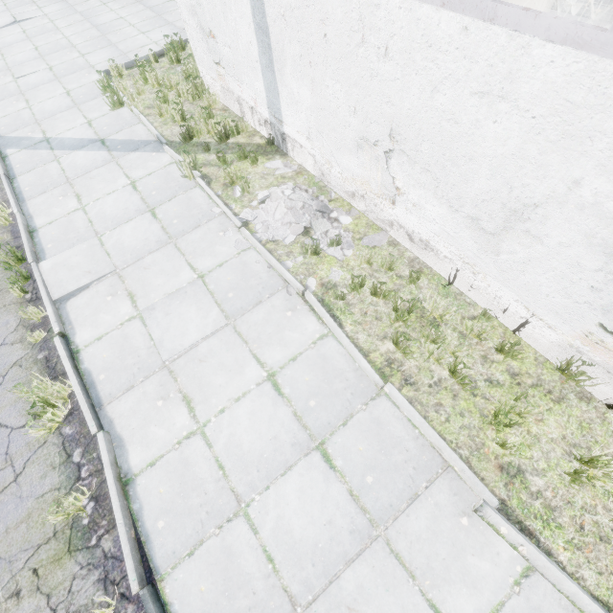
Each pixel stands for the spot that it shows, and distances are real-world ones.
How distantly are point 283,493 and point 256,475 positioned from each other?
36 centimetres

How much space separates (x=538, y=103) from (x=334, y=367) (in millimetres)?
3142

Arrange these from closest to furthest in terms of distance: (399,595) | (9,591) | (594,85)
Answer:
(594,85) → (399,595) → (9,591)

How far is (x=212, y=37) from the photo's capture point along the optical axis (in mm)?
5961

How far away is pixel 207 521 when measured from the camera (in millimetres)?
3186

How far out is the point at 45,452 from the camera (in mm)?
3662

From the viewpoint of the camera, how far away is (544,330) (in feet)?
11.6

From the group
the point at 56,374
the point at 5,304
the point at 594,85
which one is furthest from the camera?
the point at 5,304

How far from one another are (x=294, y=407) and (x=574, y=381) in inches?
128

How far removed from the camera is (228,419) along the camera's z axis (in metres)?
3.68

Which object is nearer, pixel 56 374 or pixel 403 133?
pixel 403 133

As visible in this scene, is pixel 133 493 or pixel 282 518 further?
pixel 133 493

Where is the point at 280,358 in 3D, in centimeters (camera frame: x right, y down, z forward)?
(-34, 68, 401)

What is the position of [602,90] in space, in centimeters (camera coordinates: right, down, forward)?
(199, -145, 206)

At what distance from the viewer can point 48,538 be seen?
3.22m

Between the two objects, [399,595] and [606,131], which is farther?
[399,595]

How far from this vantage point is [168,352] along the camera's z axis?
13.6 feet

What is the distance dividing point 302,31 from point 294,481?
547cm

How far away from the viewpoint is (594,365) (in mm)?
3207

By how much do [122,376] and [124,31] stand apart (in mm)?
12235

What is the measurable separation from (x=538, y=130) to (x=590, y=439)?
10.4ft

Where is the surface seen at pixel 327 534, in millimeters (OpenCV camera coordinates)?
(205, 2272, 3049)

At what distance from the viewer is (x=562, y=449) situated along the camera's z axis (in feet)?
10.6
